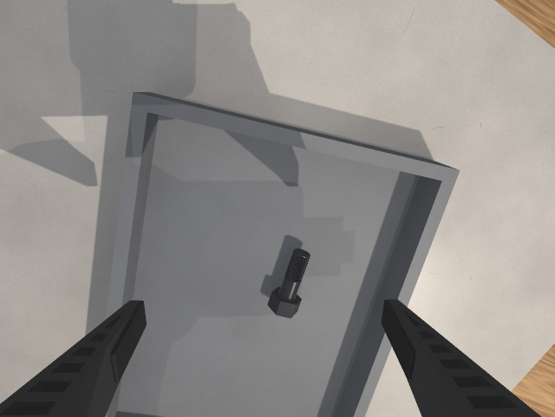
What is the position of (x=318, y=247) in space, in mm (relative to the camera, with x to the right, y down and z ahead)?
(19, 18, 166)

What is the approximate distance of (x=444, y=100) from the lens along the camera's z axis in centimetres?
15.3

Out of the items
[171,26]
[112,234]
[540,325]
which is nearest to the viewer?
[171,26]

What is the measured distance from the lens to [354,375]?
183 mm

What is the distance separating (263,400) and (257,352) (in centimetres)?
3.1

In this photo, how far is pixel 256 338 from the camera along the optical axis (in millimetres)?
178

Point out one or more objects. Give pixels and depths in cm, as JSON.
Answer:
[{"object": "bolt", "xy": [287, 294], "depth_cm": 16.1}, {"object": "tray", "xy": [238, 248], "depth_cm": 16.3}]

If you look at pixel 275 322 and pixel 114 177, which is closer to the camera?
pixel 114 177

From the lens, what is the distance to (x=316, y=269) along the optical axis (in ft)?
0.56

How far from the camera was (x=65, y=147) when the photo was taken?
0.484ft

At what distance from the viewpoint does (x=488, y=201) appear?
0.17 m

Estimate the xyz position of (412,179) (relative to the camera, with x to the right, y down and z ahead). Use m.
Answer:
(0.059, -0.013, 0.159)

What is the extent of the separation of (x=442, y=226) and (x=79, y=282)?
0.17 meters

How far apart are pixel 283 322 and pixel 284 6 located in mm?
137

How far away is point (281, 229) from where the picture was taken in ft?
0.53

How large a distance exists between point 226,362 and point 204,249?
0.06m

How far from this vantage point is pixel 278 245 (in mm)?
164

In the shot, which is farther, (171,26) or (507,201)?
(507,201)
